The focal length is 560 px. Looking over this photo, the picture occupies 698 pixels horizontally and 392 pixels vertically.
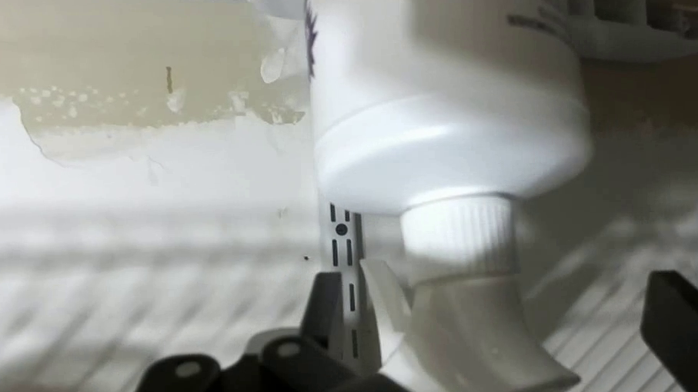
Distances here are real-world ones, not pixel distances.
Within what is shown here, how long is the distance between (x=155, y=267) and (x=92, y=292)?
4.0 centimetres

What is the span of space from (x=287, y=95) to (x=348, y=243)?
0.398ft

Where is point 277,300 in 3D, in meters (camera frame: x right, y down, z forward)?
(-0.049, 0.072, 0.389)

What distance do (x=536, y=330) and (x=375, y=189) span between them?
31.8cm

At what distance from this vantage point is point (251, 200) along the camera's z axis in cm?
40.5

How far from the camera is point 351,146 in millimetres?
150

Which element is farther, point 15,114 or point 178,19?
point 178,19

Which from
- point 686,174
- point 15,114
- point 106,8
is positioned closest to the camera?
point 15,114

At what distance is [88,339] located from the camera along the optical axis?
1.188 feet

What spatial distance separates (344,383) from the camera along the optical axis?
97mm

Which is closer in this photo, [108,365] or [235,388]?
[235,388]

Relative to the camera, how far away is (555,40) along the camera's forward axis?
14.6 cm

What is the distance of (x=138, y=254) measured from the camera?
38.1 centimetres

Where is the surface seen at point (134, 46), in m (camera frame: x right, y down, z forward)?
(-0.151, -0.106, 0.419)

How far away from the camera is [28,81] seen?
0.40 metres

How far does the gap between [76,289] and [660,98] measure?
50.0 centimetres

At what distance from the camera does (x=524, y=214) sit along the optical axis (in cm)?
44.5
